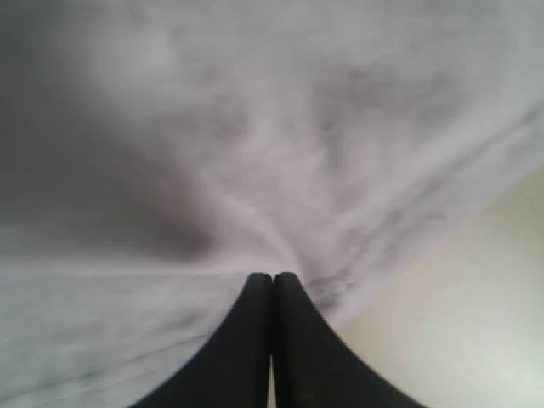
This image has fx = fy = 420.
<question>the depth at the spot at pixel column 473, row 388?
(A) 108 millimetres
(B) 189 millimetres
(C) 35 millimetres
(D) 62 millimetres</question>
<answer>(B)</answer>
<question>the shirt at column 255, row 153 or the spot at pixel column 372, row 292 nearer to camera
(A) the shirt at column 255, row 153
(B) the spot at pixel column 372, row 292</question>
<answer>(A)</answer>
<question>Where along the depth axis is the spot at pixel column 422, row 381, counting from the camera?
(A) 479 millimetres
(B) 296 millimetres
(C) 183 millimetres</question>
<answer>(C)</answer>
<question>What is the distance between the camera and the spot at pixel column 208, row 91?
(A) 125 millimetres
(B) 229 millimetres
(C) 418 millimetres
(D) 765 millimetres</question>
<answer>(A)</answer>
